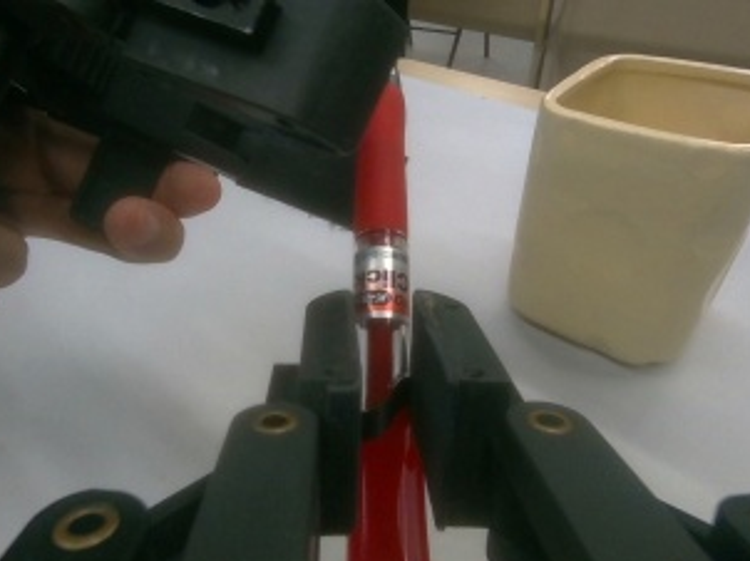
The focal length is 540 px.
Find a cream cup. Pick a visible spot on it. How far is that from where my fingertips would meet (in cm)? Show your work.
Where the fingertips would meet: at (377, 329), depth ~ 11.2 cm
Cream cup: at (651, 197), depth ~ 19.6 cm
Forward = object depth - fingertip depth = 19.6 - 11.2 = 8.4 cm
Right of the fingertips ~ 10.7 cm
Down from the fingertips ~ -4.3 cm
Distance = sqrt(forward**2 + right**2 + down**2) = sqrt(8.4**2 + 10.7**2 + (-4.3)**2) = 14.3 cm
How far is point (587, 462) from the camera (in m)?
0.060
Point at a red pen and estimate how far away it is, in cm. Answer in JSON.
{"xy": [381, 224], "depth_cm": 9.5}
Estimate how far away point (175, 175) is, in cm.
15.7
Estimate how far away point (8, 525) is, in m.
0.210
